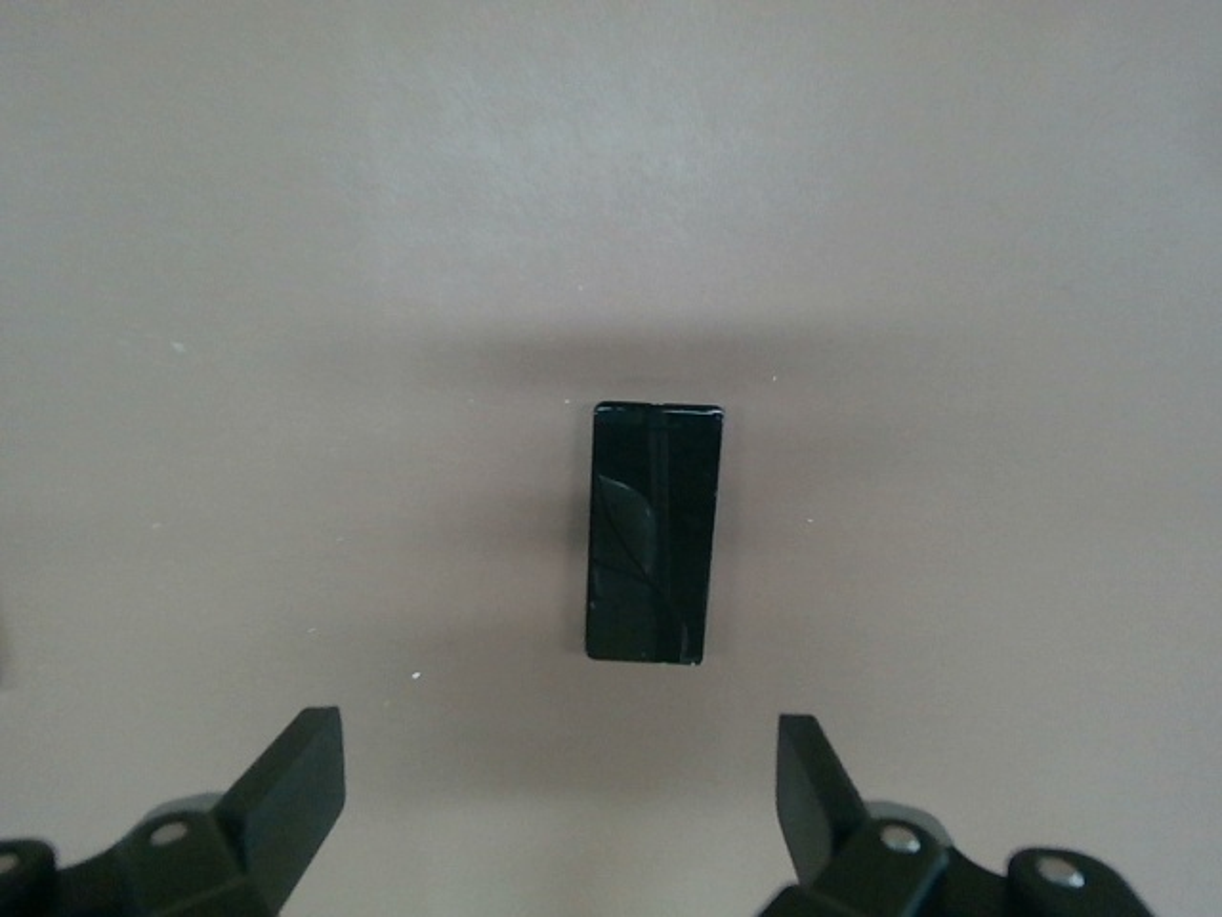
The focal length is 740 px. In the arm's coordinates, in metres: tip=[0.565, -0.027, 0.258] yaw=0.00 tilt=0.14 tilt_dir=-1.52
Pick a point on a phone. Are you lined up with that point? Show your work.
Phone: pixel (653, 537)
Where the gripper would land: (588, 446)
Offset right in the picture ≈ 0.037 m
Offset up in the picture ≈ -0.053 m
Picture right, in the arm's axes = (cos(yaw), sin(yaw)) = (cos(0.00), sin(0.00)) = (1.000, 0.000)
Picture up, in the arm's axes = (-sin(yaw), cos(yaw)) = (0.000, 1.000)
Move = offset right × picture right + offset up × picture up = 0.037 × (1.000, 0.000) + (-0.053) × (0.000, 1.000) = (0.037, -0.053) m
Goal = tip + move = (0.565, -0.027) + (0.037, -0.053) = (0.602, -0.080) m
Length of the move = √(0.037² + (-0.053)²) = 0.065 m
Lined up (within 0.02 m)? 0.065 ≥ 0.02, so no
